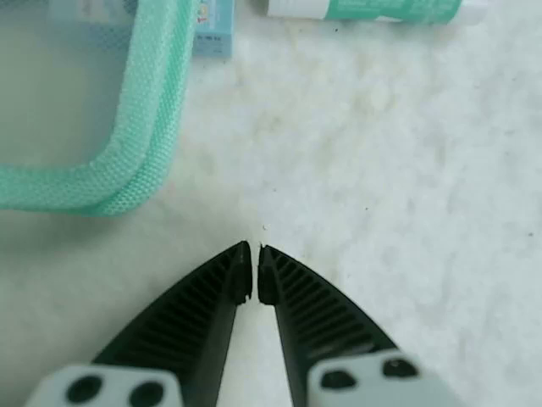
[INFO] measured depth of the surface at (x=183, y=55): 12.2 cm
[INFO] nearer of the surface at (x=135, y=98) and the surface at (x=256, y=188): the surface at (x=135, y=98)
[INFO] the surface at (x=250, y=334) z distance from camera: 15.6 cm
